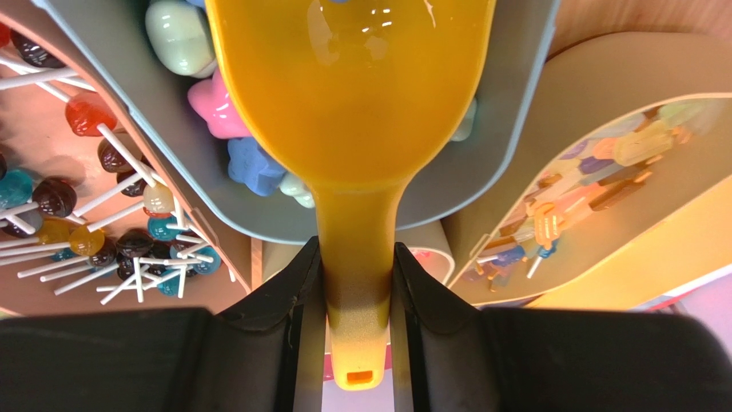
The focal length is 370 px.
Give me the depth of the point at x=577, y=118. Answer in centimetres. 12.3 centimetres
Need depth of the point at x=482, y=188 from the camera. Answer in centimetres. 13.8 centimetres
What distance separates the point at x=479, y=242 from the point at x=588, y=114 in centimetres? 7.8 centimetres
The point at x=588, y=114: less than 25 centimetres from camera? Yes
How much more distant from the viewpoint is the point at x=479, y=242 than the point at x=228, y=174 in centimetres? 3.8 centimetres
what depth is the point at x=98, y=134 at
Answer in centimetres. 12.3 centimetres
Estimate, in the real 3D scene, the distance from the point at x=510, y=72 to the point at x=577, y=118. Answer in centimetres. 3.2 centimetres
